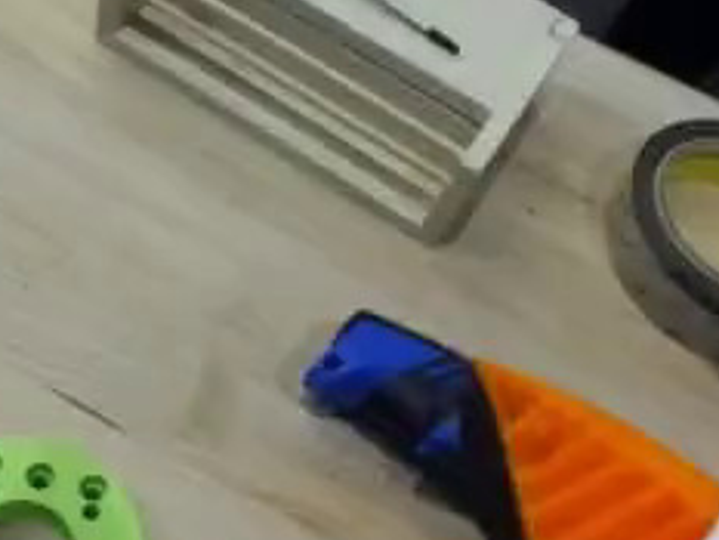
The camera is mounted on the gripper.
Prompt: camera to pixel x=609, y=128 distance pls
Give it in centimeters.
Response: About 57.6 centimeters.

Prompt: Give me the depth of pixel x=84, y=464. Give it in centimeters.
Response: About 38.4 centimeters.

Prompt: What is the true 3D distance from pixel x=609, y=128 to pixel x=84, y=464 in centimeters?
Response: About 31.7 centimeters.

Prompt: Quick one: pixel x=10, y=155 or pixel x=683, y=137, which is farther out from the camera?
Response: Pixel x=683, y=137.

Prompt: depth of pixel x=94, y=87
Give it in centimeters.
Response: About 50.0 centimeters.

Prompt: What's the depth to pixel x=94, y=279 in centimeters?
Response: About 44.8 centimeters.

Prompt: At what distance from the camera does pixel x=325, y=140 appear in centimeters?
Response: About 51.0 centimeters.

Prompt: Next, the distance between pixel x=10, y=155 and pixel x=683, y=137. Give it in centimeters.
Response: About 30.2 centimeters.

